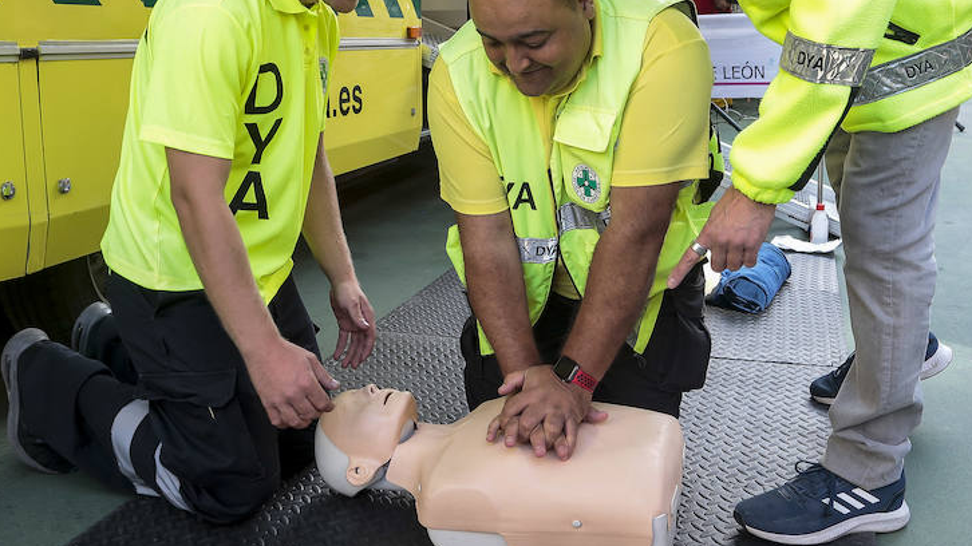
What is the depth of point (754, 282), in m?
3.480
